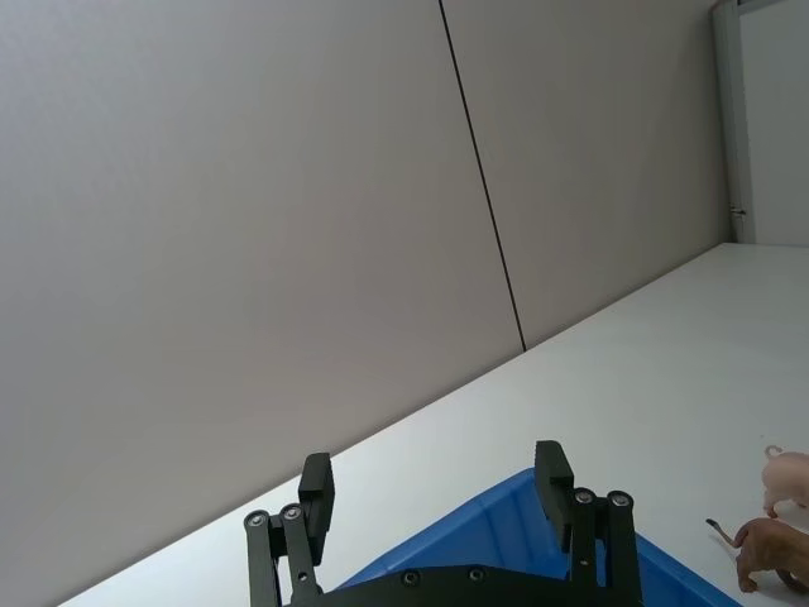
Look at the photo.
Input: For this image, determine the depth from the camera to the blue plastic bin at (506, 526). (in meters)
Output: Roughly 0.329 m.
